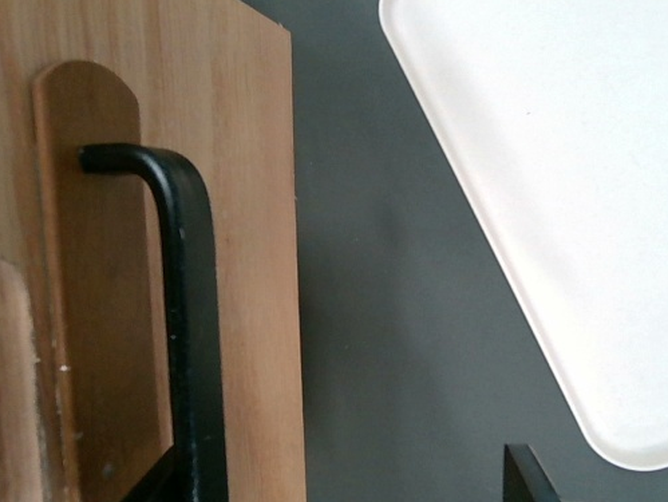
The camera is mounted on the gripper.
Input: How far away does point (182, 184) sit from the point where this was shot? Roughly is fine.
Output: Approximately 132 millimetres
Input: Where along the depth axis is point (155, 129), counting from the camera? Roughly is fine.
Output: Approximately 175 millimetres
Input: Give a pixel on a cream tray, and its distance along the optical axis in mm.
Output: (640, 197), 315 millimetres
